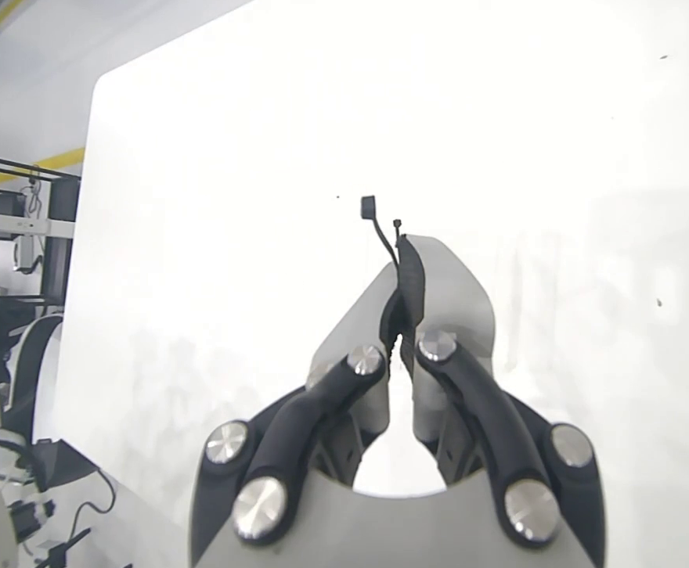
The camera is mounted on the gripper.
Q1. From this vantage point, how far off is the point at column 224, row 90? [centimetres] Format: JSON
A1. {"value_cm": 42.2}

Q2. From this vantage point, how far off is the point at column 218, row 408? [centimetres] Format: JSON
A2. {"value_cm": 40.8}

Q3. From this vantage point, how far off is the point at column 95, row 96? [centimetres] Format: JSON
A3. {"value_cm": 64.0}

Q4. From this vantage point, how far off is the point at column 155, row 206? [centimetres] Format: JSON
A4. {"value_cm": 50.5}

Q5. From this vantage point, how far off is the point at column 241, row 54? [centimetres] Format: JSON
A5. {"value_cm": 40.4}

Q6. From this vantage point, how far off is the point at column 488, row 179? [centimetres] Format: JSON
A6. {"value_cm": 22.7}

